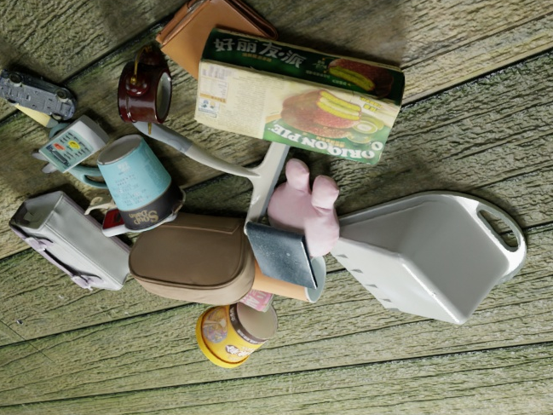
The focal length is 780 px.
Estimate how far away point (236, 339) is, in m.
1.36
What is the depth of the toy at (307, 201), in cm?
112.9
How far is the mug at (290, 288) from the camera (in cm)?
127.1
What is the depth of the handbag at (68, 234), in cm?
140.9
